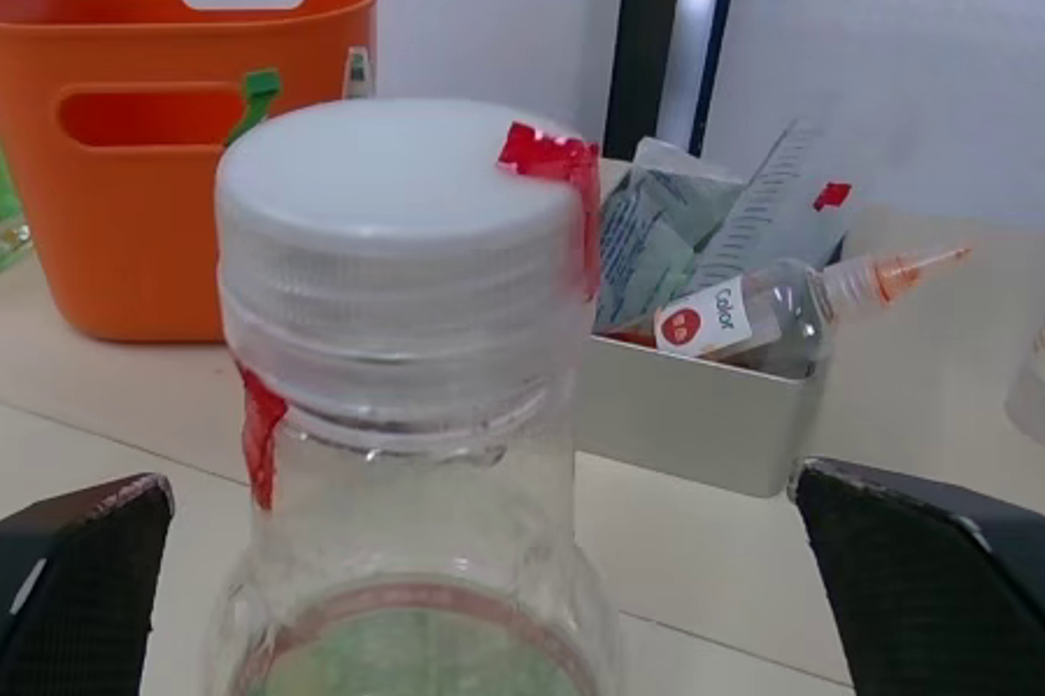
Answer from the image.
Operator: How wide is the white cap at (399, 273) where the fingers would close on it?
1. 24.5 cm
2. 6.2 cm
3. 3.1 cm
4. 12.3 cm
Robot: 3.
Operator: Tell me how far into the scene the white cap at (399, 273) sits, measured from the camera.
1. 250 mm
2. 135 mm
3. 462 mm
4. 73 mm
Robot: 4.
